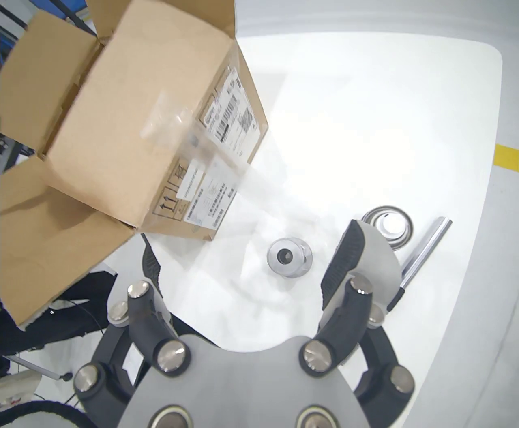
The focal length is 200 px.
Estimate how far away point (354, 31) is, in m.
0.33
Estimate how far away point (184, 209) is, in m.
0.25
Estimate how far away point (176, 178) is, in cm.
21.7
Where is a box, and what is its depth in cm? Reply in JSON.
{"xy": [82, 98], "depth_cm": 19.7}
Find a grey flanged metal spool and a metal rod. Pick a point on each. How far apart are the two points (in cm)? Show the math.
Grey flanged metal spool: at (289, 256), depth ≈ 24.5 cm
Metal rod: at (440, 226), depth ≈ 23.0 cm
Difference across the image ≈ 19.3 cm
Depth difference = 24.5 − 23.0 = 1.5 cm
Straight-line distance = √(difference across the image² + depth difference²) = √(19.3² + 1.5²) = 19.4 cm
